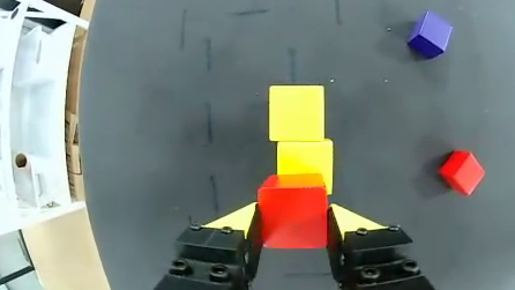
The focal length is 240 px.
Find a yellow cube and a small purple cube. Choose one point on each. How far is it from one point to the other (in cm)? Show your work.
Yellow cube: pixel (296, 156), depth ≈ 12.9 cm
Small purple cube: pixel (432, 34), depth ≈ 18.3 cm
Difference in the image plane ≈ 15.5 cm
Depth difference = 18.3 - 12.9 = 5.4 cm
Total distance = √(difference in the image plane² + depth difference²) = √(15.5² + 5.4²) = 16.4 cm
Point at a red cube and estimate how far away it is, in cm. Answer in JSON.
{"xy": [293, 201], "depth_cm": 9.8}
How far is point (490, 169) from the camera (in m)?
0.201
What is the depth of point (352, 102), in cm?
21.6
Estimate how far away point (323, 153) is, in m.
0.129
